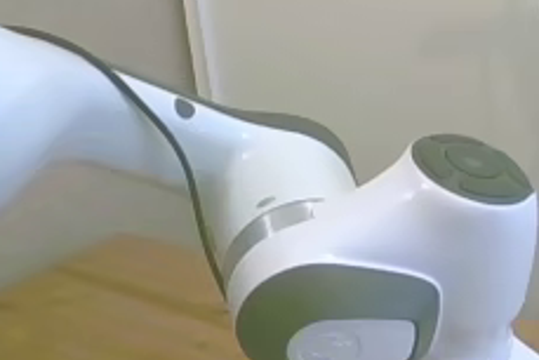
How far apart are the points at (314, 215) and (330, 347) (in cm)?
7.0
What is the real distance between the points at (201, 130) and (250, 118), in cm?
4.2
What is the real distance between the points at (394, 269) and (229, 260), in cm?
9.5
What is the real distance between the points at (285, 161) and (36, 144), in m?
0.17
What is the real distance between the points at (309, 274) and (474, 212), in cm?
9.1
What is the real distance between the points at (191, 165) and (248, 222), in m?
0.06
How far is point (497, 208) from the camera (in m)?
0.48
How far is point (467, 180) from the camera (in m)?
0.49
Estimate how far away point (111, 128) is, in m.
0.53
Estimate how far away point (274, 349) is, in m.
0.49
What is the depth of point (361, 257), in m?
0.49
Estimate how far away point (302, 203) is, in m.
0.52
